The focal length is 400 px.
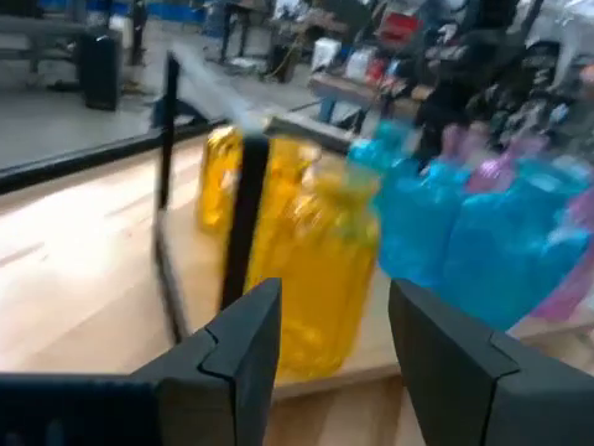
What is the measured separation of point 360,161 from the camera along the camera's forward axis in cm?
34.7

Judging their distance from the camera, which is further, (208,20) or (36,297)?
(208,20)

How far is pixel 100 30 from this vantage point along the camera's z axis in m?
3.040

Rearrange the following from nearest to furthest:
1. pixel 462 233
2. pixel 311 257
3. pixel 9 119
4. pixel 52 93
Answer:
1. pixel 311 257
2. pixel 462 233
3. pixel 9 119
4. pixel 52 93

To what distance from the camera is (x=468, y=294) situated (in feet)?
0.920

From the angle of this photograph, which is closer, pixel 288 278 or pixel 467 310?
pixel 288 278

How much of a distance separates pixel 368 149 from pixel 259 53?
17.315 ft

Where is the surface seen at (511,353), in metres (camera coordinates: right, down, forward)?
(0.035, 0.021, 0.064)

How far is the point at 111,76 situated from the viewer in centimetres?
305.8

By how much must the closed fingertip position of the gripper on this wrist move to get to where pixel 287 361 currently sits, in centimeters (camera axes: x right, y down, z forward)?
(-1.7, 5.8, 11.6)

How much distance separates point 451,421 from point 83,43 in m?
3.546

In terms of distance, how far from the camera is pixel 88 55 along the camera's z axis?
2.976 meters

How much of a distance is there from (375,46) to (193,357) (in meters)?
2.173

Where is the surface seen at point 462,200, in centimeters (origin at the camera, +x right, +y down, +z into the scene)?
(12.3, -1.7, 29.4)

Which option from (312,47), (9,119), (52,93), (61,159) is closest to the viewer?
(61,159)

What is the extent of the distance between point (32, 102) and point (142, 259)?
11.288 ft

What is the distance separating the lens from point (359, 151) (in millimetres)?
351

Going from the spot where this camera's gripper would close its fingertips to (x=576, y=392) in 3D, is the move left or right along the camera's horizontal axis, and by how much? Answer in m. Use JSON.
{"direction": "right", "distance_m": 0.019}

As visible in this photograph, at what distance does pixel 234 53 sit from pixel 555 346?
5.463 m

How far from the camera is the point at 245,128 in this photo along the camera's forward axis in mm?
142

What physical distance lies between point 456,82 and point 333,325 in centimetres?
44.8

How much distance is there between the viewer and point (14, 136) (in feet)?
8.061

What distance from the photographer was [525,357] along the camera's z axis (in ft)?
0.206

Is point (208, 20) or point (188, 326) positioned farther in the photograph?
point (208, 20)

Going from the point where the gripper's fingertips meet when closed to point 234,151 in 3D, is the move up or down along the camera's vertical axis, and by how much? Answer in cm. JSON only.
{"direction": "up", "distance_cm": 7.3}

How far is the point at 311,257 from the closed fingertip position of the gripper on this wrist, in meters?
0.103

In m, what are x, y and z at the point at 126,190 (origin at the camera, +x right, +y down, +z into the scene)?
(-0.196, -0.038, 0.465)
